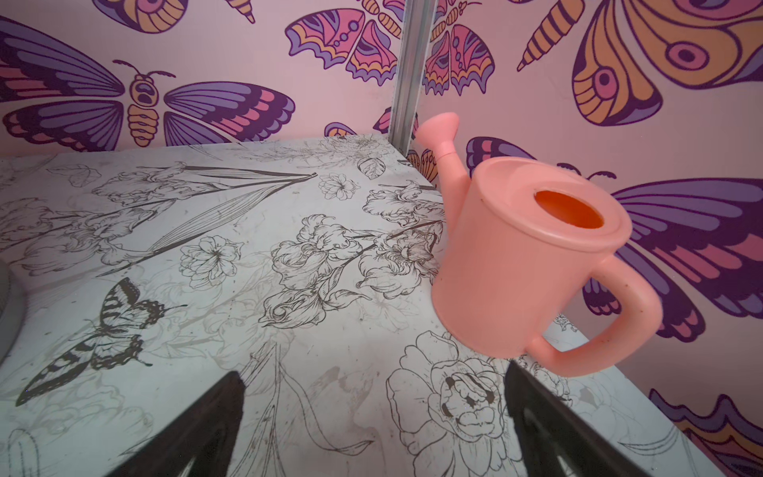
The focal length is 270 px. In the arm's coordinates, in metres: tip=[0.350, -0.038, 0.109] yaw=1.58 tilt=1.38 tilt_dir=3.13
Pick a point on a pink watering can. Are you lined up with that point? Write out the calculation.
Pink watering can: pixel (539, 229)
Where the gripper would land if lowered straight down: (361, 474)
Gap right in the picture ≈ 0.087 m
Gap up in the picture ≈ 0.073 m
Picture right, in the arm's axes = (cos(yaw), sin(yaw)) = (cos(1.58), sin(1.58)) = (-0.009, 1.000)
Picture up, in the arm's axes = (-sin(yaw), cos(yaw)) = (-1.000, -0.009)
Move = gap right * picture right + gap up * picture up = 0.087 * (-0.009, 1.000) + 0.073 * (-1.000, -0.009) = (-0.074, 0.086) m
Target = tip + move = (0.350, -0.038) + (-0.074, 0.086) = (0.276, 0.048) m
Distance to move = sqrt((-0.074)^2 + 0.086^2) = 0.113 m
Lined up (within 0.02 m)? 0.113 >= 0.02, so no
